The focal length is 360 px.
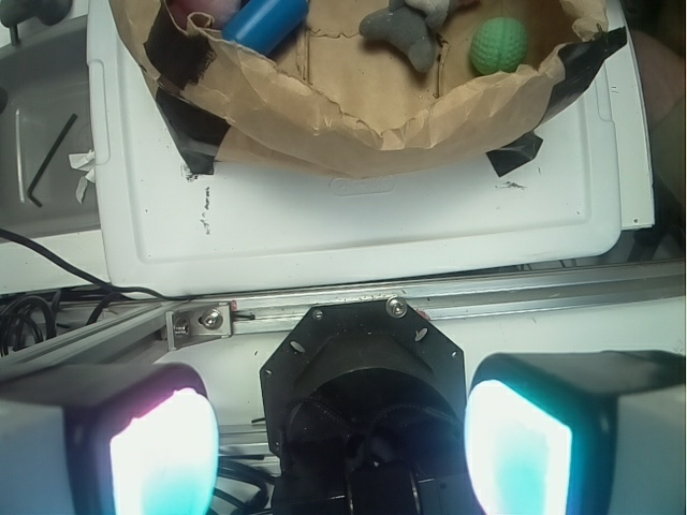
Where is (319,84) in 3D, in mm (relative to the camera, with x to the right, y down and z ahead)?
(-5, -135, 264)

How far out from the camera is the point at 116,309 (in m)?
0.29

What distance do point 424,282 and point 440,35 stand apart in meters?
0.19

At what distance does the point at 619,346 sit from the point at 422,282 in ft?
0.57

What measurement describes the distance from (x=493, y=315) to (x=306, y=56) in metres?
0.25

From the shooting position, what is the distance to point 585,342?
27.1 centimetres

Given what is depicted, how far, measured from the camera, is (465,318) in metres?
0.27

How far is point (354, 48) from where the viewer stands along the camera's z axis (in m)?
0.27

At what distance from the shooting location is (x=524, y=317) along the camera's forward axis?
0.896ft

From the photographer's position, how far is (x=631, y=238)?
267 mm

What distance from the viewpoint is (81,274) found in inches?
11.49

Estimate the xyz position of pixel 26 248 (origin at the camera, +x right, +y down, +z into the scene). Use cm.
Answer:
(-27.0, -1.3, 29.9)

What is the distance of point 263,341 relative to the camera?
0.934ft
